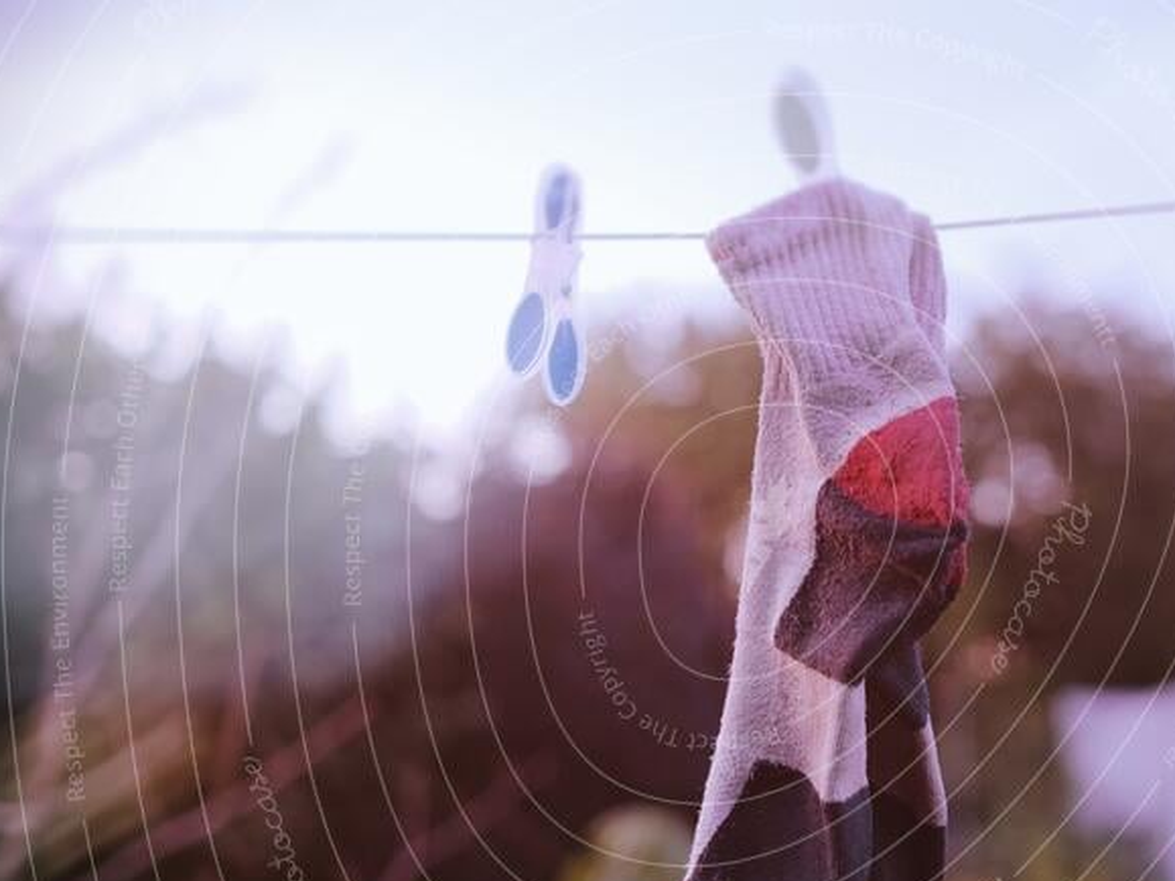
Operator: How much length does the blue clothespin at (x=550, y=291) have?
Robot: 0.077 m
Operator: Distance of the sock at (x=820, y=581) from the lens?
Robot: 0.575 m
